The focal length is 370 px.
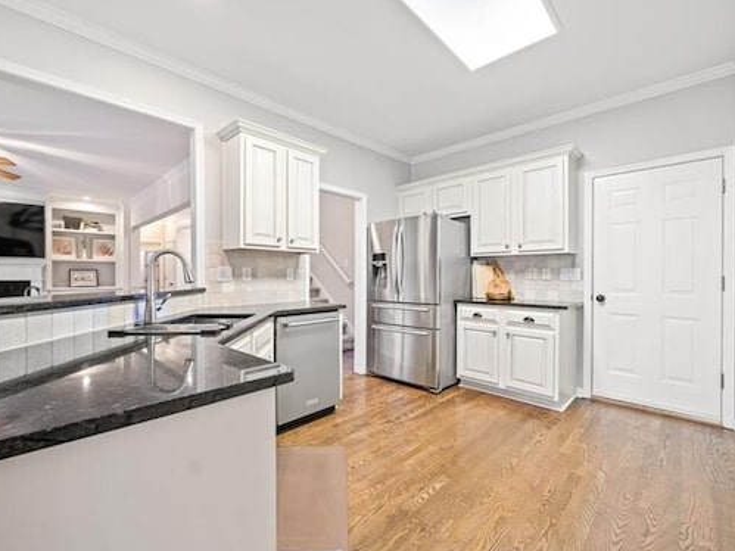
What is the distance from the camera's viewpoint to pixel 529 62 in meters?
2.62

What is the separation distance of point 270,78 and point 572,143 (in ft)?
8.62

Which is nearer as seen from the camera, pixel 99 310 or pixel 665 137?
pixel 99 310

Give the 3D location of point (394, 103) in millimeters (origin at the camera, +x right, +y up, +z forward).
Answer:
(227, 1512, 3242)

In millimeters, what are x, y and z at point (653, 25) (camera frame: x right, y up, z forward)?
(1717, 1509, 2247)

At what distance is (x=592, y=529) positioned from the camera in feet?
5.36

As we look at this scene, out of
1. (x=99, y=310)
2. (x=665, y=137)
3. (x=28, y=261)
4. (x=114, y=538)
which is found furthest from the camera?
(x=665, y=137)

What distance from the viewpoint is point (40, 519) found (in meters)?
0.62

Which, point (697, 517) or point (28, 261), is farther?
point (28, 261)

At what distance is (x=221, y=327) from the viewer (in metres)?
1.82

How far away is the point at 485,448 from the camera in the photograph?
2.38 m

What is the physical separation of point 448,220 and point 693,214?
1837 millimetres

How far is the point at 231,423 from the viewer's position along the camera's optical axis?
2.80 feet

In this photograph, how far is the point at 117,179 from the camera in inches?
94.8

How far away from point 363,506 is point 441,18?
2660mm

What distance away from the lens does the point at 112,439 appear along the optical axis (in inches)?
27.2

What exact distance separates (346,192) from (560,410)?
2.73m

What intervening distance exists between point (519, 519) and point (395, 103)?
3037 mm

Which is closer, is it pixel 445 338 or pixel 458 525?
pixel 458 525

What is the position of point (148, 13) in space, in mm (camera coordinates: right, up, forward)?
(-1264, 1506, 2074)

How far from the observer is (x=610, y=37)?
7.72ft

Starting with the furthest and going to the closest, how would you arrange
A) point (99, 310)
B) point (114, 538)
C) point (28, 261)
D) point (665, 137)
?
point (665, 137) > point (28, 261) > point (99, 310) > point (114, 538)

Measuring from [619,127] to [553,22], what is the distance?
1.46 metres
